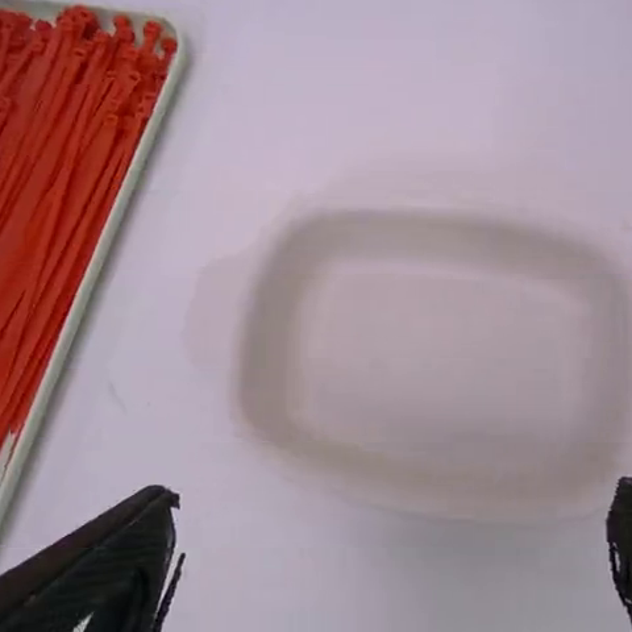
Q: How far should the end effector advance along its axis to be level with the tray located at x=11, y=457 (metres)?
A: 0.145 metres.
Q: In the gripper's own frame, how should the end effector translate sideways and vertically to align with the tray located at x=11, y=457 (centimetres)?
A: Left 20.6 centimetres; down 11.3 centimetres.
